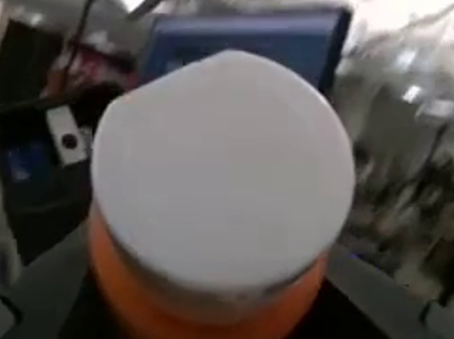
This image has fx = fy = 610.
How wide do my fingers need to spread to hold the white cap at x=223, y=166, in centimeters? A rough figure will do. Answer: 3
